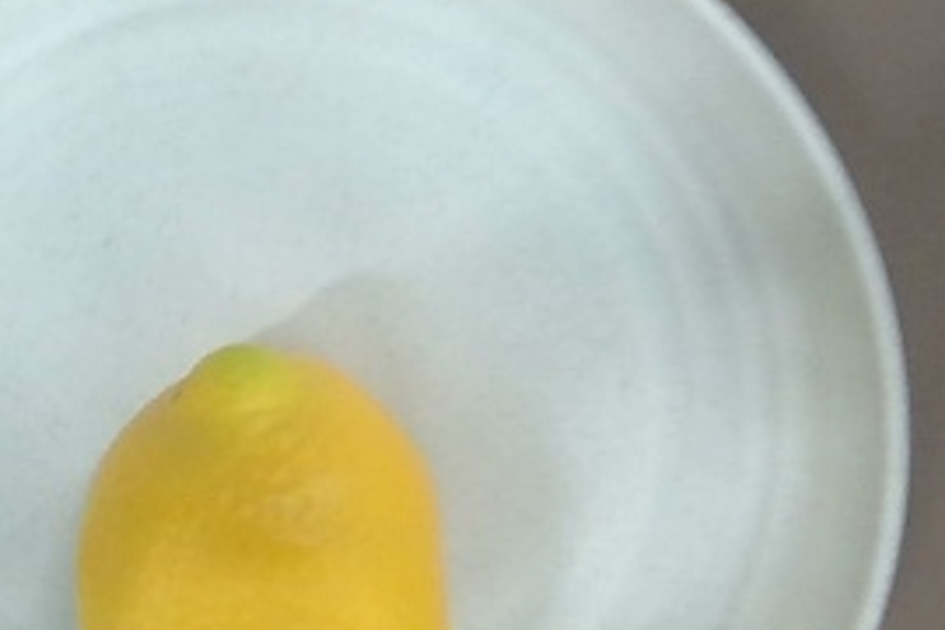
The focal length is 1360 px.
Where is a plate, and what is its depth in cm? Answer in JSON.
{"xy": [169, 85], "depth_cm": 23.4}
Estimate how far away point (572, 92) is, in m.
0.231
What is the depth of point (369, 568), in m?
0.196
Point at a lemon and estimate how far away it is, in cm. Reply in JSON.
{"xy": [264, 568], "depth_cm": 19.3}
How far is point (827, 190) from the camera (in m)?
0.222
